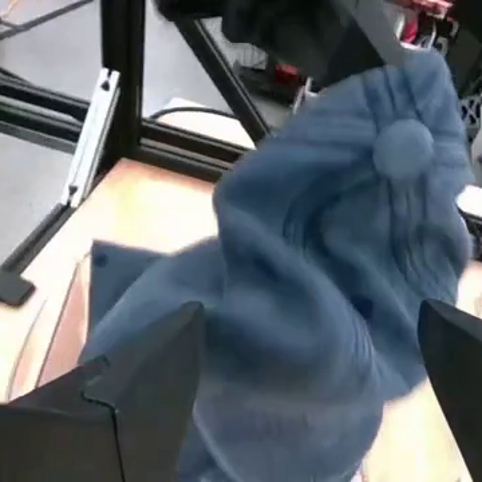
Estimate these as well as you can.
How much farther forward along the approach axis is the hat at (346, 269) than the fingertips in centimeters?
1.5 cm.
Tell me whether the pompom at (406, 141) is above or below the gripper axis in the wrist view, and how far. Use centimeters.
Up by 4.1 cm.
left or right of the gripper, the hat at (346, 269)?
Right.
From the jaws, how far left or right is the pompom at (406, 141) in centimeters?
Right by 2.6 cm.
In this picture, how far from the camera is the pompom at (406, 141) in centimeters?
11.4 cm.
